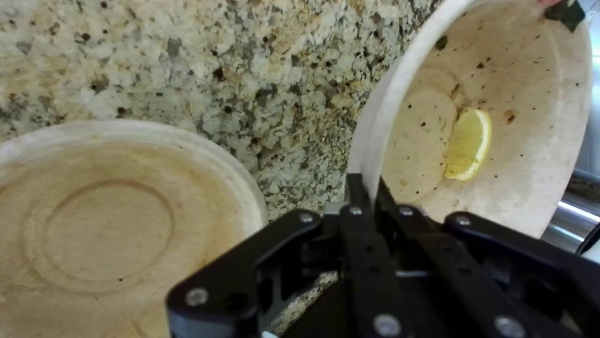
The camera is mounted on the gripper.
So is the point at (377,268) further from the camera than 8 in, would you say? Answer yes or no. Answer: No
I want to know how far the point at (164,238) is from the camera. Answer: 11.1 in
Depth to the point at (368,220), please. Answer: 4.8 in
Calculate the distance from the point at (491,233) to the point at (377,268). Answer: 1.9 in
